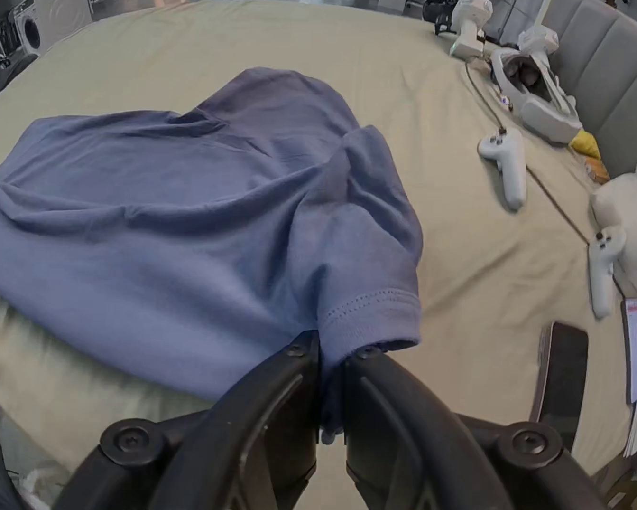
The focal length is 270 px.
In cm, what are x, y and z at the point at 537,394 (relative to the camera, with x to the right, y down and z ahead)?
(20.5, 14.6, 18.3)

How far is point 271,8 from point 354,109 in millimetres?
571

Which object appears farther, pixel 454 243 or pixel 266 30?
pixel 266 30

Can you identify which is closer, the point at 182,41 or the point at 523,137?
the point at 523,137

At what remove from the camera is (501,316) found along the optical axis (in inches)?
8.58

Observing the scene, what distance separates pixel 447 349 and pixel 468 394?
46 millimetres

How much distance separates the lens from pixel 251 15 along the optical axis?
0.50 metres

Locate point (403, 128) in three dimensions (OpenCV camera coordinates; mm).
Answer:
(113, -165, 317)

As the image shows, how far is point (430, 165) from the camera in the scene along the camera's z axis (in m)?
0.29

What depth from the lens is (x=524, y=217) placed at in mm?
271

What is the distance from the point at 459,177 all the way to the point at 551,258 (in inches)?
6.23

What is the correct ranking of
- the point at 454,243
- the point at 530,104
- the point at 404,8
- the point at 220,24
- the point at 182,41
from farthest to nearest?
the point at 404,8, the point at 220,24, the point at 182,41, the point at 530,104, the point at 454,243

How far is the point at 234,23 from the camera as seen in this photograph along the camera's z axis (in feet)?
1.52

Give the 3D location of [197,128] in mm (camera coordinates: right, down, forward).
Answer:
(-139, -137, 262)

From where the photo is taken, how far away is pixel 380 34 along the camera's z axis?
1.591 ft

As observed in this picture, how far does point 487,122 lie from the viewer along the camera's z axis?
0.35m

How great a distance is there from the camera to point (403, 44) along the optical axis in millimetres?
469

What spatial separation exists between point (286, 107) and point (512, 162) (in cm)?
29.7

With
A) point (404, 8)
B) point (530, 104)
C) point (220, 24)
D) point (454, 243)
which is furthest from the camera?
point (404, 8)

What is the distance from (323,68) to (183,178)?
30.4 cm

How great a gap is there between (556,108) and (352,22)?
21.10 inches

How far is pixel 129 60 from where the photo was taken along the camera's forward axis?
0.37m

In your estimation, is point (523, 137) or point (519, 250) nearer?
point (519, 250)
